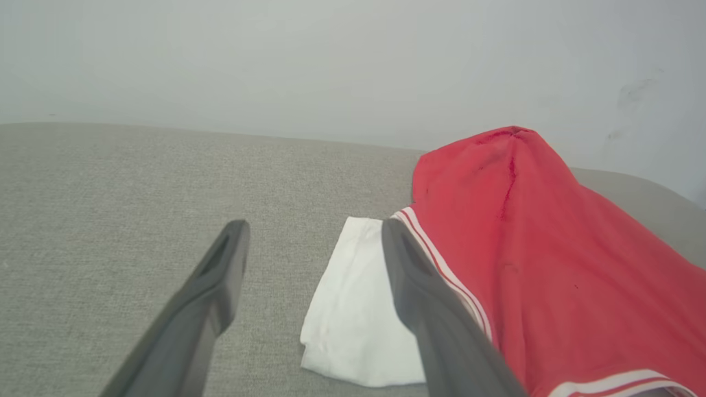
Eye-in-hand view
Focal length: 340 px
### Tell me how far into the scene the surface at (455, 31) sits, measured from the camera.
It's about 58 centimeters away.

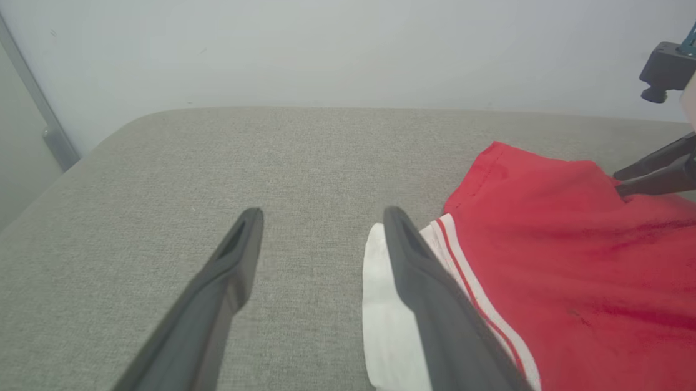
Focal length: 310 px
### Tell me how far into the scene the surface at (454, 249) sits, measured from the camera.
It's about 24 centimeters away.

